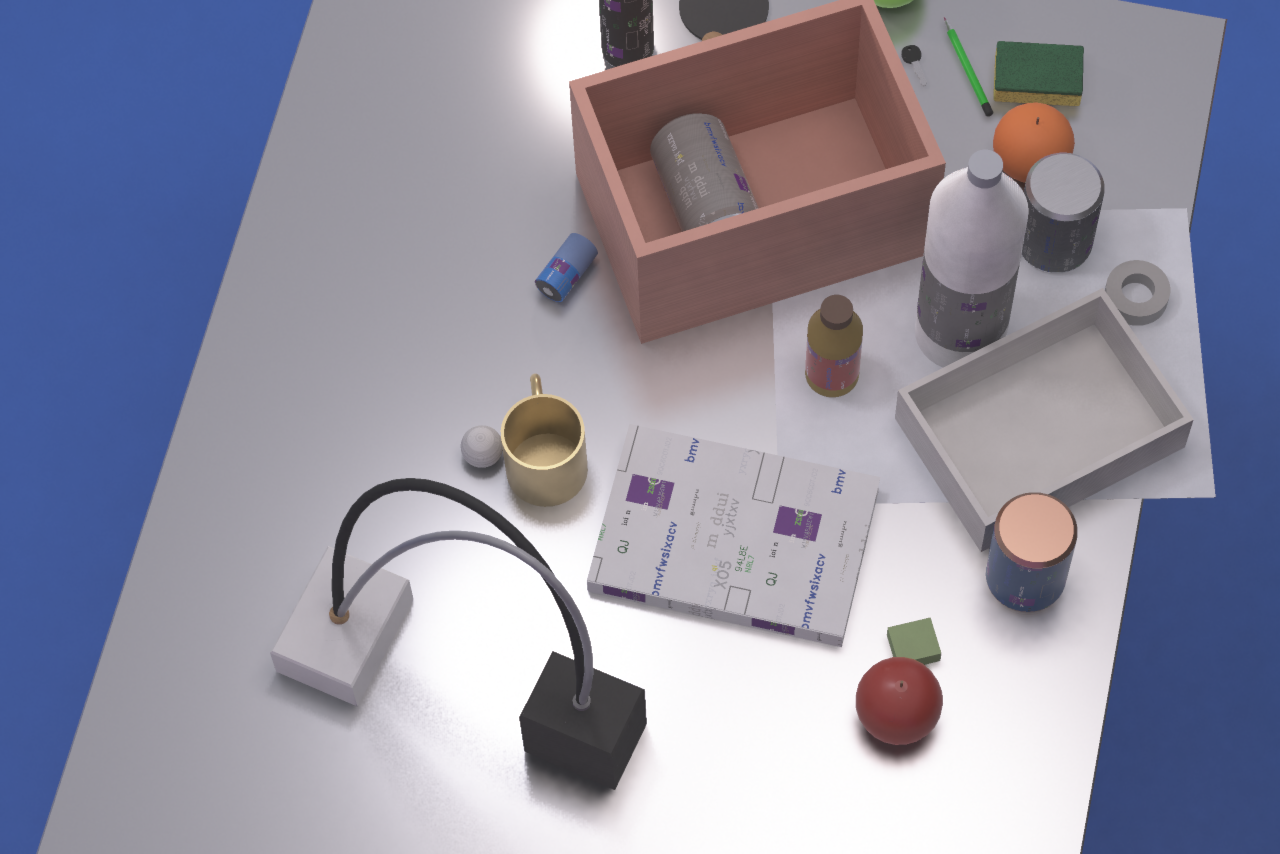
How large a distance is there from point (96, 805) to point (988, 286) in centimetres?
92.8

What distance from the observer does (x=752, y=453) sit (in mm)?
2925

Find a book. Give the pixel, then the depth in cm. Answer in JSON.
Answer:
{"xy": [734, 535], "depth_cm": 288.9}

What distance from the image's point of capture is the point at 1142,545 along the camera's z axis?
369.9 centimetres

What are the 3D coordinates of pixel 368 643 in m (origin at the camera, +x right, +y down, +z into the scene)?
(-0.244, 0.195, 2.823)

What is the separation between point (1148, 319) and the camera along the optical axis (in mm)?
2994

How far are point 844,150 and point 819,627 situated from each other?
517mm

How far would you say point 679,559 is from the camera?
2880mm

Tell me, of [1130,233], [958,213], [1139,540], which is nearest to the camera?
[958,213]

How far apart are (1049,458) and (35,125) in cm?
160.8

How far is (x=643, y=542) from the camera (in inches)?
113.71

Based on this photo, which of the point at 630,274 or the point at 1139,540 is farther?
the point at 1139,540

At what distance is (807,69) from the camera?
3038mm

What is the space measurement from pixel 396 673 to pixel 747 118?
0.658 metres

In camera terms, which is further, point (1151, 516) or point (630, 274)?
point (1151, 516)

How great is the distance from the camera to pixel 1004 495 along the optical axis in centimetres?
292.5

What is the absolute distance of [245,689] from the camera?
2861 mm

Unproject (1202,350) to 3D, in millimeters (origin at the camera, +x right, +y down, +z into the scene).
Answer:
(682, -93, 3809)

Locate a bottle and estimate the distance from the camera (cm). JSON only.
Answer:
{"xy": [970, 260], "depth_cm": 279.1}
